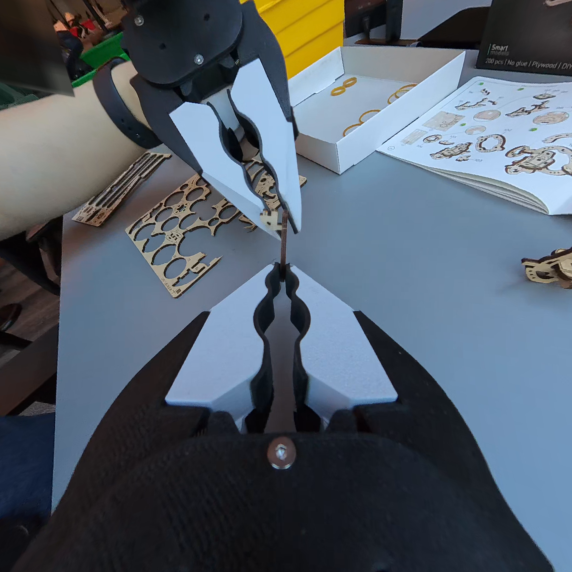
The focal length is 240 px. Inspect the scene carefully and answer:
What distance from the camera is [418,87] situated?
23.2cm

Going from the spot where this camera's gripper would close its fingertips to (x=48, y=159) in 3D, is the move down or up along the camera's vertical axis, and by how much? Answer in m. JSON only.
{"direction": "up", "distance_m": 0.111}

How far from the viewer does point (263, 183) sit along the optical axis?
27.5 cm

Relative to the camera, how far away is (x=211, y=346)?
8.0 cm

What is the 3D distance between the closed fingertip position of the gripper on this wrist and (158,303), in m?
0.144

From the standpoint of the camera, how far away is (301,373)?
0.072 m

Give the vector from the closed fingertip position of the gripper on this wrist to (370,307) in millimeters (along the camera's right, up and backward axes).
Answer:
(60, -28, -12)

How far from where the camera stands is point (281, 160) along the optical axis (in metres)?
0.146

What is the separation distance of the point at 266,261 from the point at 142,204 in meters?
0.243

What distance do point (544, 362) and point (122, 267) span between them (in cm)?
36.0

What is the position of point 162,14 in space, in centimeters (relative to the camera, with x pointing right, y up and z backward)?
(-7.2, 15.9, -14.1)

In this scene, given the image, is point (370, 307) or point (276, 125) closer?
point (276, 125)

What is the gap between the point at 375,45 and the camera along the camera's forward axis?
1.294 feet

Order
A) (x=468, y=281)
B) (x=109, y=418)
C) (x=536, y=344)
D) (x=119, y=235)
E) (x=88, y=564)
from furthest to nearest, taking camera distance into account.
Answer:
(x=119, y=235)
(x=468, y=281)
(x=536, y=344)
(x=109, y=418)
(x=88, y=564)

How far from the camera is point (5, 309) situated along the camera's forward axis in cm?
162.8

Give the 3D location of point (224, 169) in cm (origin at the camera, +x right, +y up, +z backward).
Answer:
(-3.8, 7.2, -14.9)

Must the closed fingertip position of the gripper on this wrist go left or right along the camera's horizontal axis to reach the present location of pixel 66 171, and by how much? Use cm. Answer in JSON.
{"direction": "left", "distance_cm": 22.4}

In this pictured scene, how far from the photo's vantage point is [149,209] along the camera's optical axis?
0.327 metres

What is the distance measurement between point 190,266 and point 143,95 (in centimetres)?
13.3

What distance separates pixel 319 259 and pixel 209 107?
0.126 m

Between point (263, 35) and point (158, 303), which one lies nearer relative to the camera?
point (263, 35)

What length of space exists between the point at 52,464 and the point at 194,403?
8.99 inches

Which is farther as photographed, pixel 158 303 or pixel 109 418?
pixel 158 303

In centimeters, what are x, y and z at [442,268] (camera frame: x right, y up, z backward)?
(10.7, 1.2, -16.4)

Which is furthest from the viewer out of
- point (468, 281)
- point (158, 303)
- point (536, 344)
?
point (158, 303)

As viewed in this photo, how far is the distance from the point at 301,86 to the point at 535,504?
45.9cm

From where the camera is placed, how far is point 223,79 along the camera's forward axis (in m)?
0.157
